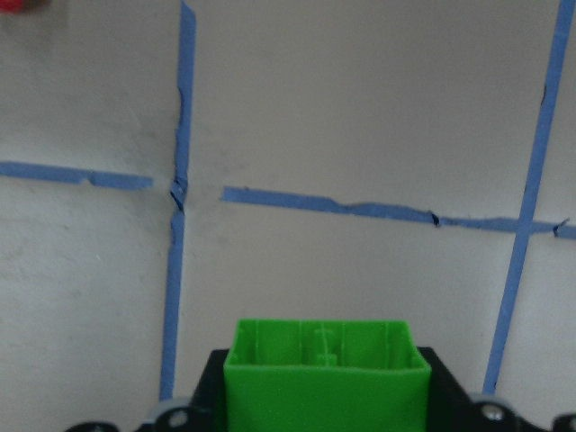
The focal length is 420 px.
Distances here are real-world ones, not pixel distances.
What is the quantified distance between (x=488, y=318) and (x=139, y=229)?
0.843 ft

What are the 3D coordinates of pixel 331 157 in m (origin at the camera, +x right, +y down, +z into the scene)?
(0.026, -0.037, 0.279)

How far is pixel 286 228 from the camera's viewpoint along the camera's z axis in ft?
0.938

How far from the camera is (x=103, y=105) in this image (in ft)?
0.873

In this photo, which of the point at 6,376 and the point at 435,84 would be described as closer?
the point at 435,84

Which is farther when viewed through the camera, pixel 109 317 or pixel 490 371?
pixel 490 371

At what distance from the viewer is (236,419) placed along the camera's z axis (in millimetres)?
132

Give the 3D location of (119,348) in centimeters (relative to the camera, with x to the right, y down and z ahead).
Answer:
(-12.5, 9.7, 29.7)

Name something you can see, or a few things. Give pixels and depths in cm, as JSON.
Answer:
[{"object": "green block", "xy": [323, 387], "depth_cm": 12.9}]

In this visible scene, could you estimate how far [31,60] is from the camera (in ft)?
0.850

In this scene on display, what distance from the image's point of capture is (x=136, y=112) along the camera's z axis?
26.8 cm

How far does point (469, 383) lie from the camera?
0.314 metres

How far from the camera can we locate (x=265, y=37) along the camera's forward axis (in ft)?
0.862

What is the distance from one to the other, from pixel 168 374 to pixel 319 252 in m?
0.142

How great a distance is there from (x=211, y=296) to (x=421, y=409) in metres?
0.190

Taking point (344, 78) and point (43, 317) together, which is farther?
point (43, 317)

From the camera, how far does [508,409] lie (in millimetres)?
108

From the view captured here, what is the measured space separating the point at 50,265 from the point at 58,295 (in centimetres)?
2.2
